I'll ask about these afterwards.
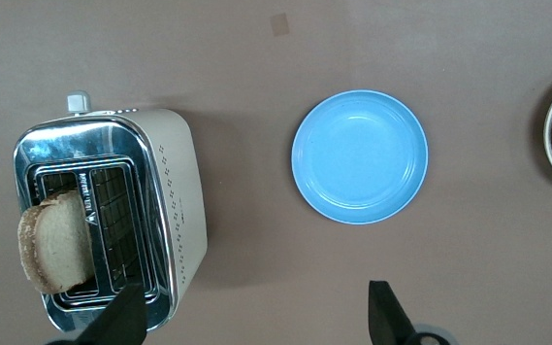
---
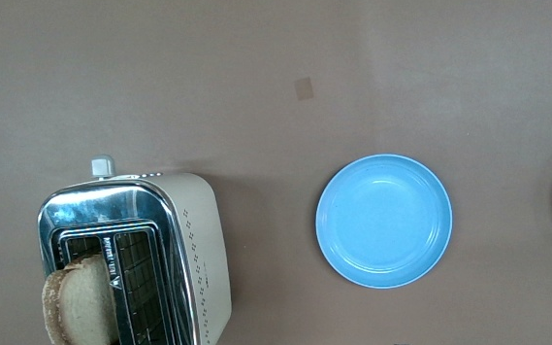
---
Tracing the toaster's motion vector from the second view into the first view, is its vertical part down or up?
up

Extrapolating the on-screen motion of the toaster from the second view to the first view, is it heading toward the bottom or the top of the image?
the top

